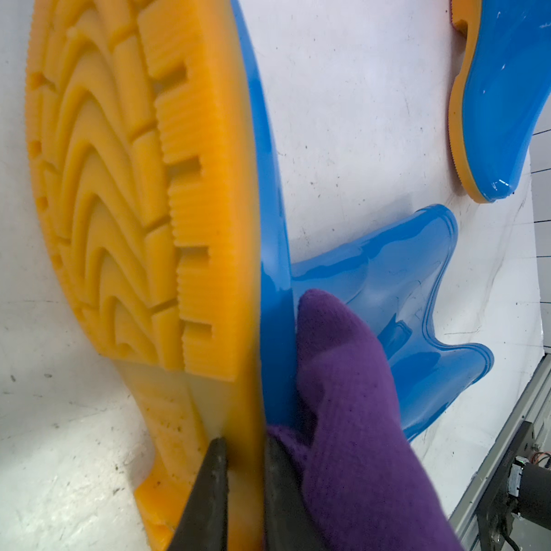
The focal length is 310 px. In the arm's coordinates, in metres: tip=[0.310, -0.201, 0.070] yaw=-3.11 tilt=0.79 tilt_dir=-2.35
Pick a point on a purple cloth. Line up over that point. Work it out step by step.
Purple cloth: at (368, 492)
Where the gripper would land: (233, 450)
Gap right in the picture ~ 0.001 m
Gap up in the picture ~ 0.008 m (measured in the arm's xy plane; from this camera angle, the point appears below the landing spot)
Picture right, in the arm's axes = (cos(yaw), sin(yaw)) = (cos(-3.11), sin(-3.11)) = (-1.000, -0.032)
Picture up, in the arm's axes = (-sin(yaw), cos(yaw)) = (0.032, -1.000)
Move = gap right * picture right + gap up * picture up = 0.001 * (-1.000, -0.032) + 0.008 * (0.032, -1.000) = (-0.001, -0.008) m
New position = tip + move = (0.310, -0.201) + (-0.001, -0.008) = (0.309, -0.209) m
Distance to move = sqrt((-0.001)**2 + (-0.008)**2) = 0.008 m
Already lined up (within 0.02 m)? 0.008 < 0.02, so yes
